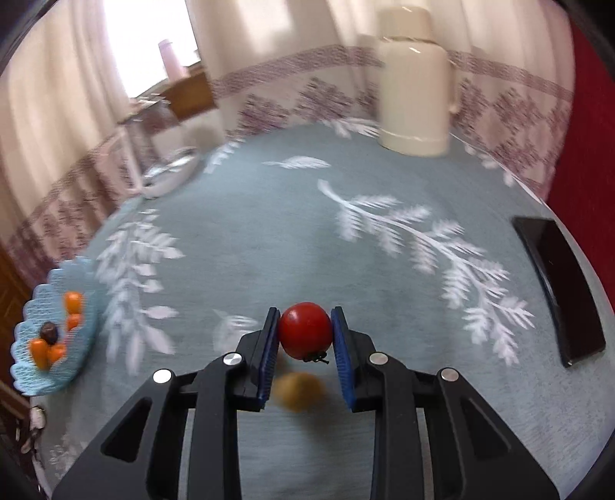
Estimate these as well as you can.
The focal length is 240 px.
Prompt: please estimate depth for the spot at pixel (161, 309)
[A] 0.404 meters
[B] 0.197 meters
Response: B

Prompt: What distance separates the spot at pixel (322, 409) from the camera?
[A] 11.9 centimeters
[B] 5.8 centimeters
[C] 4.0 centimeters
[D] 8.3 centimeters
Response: A

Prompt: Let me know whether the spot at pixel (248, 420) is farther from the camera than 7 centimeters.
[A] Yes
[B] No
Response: A

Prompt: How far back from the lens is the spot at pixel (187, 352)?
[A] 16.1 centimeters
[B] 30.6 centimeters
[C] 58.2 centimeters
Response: A

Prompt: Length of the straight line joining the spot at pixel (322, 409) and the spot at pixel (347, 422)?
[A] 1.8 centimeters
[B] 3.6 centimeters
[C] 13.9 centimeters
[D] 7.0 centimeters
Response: A

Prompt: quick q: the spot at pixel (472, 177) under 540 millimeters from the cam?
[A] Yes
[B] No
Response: A

